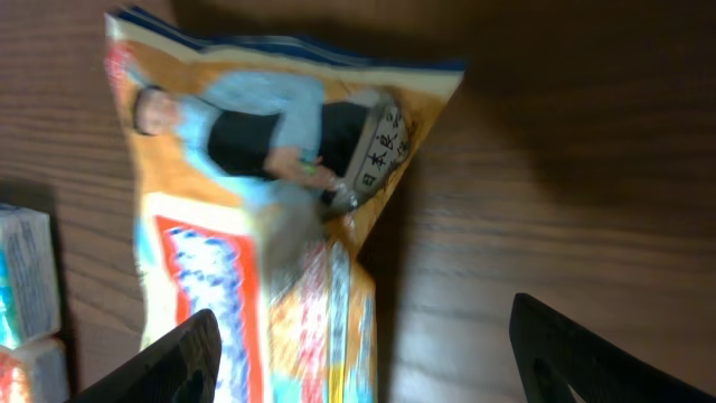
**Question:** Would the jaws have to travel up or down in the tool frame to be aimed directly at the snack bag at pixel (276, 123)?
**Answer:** Up.

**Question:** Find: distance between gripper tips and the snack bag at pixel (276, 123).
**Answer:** Roughly 6.3 cm.

